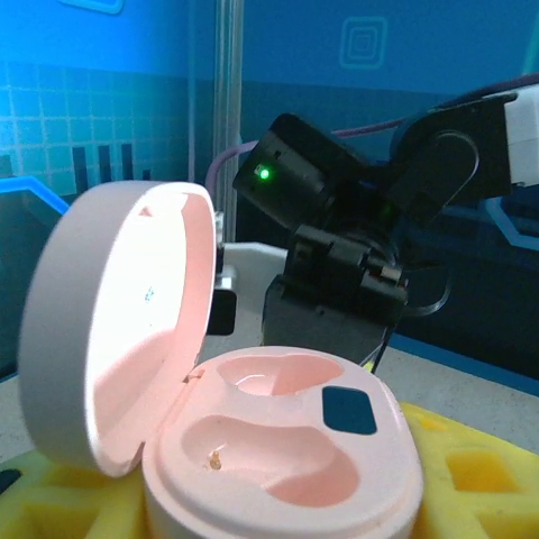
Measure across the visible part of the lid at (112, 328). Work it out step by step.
Real size ≈ 3.7 cm
Edges: (75, 464), (152, 182)
Size in the image = √((152 − 75)² + (464 − 182)²) = 292 px
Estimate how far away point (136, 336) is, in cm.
7.8
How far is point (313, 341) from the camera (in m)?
0.198
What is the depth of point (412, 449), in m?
0.064
